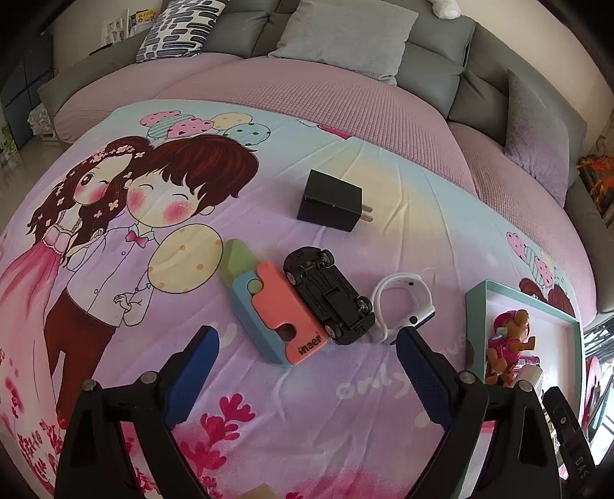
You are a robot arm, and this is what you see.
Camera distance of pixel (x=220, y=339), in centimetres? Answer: 14.7 cm
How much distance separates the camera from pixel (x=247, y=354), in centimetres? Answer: 14.6 cm
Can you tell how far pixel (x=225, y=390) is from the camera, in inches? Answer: 5.1 in
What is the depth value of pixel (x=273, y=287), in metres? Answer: 0.154 m
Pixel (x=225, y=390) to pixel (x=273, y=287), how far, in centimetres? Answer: 7.6 cm
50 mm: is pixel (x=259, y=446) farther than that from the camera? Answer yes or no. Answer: yes
